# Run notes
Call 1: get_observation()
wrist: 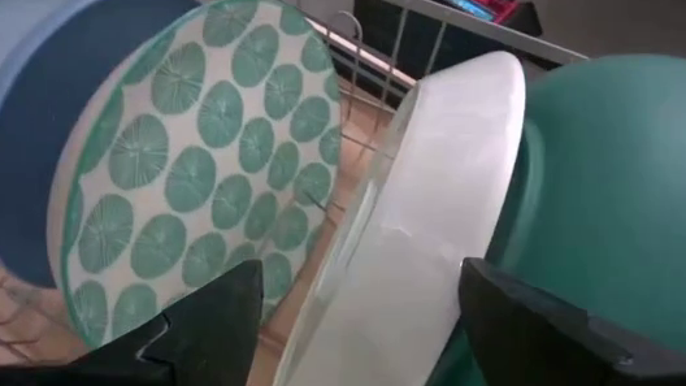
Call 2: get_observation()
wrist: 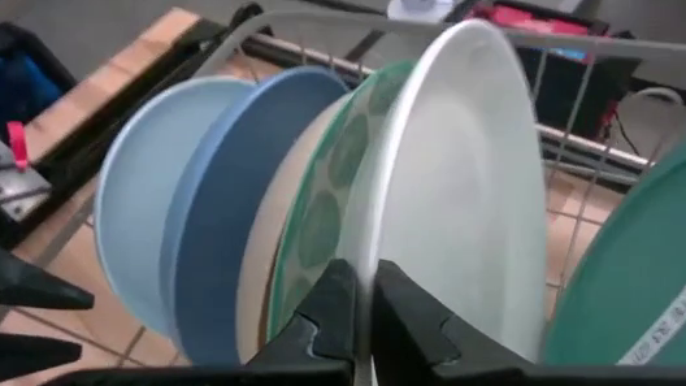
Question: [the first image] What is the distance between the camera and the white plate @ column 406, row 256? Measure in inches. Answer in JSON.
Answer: {"answer_in": 4.6}

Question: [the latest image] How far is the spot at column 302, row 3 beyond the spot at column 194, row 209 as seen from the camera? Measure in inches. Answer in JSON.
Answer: {"answer_in": 80.3}

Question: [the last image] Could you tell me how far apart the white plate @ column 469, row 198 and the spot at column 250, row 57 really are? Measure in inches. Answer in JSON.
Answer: {"answer_in": 17.8}

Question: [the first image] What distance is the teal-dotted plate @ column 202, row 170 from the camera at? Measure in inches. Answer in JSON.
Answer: {"answer_in": 8.2}

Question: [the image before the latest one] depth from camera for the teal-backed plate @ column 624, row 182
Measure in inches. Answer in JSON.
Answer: {"answer_in": 5.0}

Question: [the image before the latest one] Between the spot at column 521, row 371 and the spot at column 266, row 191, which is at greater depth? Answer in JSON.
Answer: {"answer": "spot at column 266, row 191"}

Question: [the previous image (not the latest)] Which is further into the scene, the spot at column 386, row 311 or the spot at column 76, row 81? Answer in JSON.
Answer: {"answer": "spot at column 76, row 81"}

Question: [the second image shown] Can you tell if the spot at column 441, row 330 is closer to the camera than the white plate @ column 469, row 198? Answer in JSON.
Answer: {"answer": true}

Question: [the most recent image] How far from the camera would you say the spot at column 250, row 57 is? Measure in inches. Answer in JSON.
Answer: {"answer_in": 22.3}

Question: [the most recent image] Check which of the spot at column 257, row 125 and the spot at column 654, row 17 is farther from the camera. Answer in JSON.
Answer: {"answer": "spot at column 654, row 17"}

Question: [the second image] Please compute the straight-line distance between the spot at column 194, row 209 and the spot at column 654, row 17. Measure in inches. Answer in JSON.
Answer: {"answer_in": 79.6}

